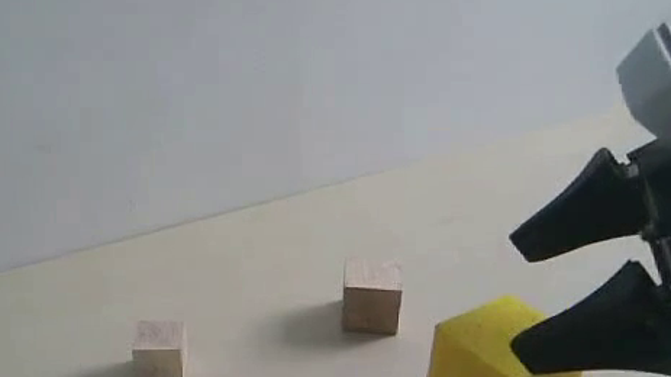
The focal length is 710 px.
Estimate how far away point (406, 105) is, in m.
0.876
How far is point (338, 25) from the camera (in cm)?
77.7
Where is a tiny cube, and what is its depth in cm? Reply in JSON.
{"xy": [160, 350], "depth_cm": 56.5}
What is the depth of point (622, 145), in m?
0.953
